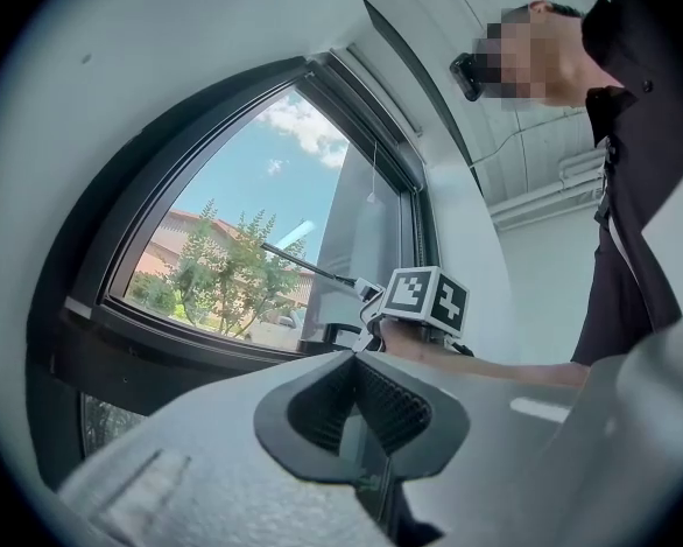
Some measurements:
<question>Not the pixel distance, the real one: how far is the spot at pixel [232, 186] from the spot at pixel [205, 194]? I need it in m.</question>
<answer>0.063 m</answer>
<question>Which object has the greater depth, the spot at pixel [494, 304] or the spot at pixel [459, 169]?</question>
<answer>The spot at pixel [459, 169]</answer>
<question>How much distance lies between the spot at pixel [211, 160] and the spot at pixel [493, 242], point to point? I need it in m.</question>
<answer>0.833 m</answer>
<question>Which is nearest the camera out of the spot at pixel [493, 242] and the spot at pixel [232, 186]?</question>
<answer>The spot at pixel [232, 186]</answer>
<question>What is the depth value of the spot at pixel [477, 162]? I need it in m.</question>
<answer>1.164 m</answer>
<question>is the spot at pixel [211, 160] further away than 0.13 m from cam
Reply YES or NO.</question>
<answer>YES</answer>
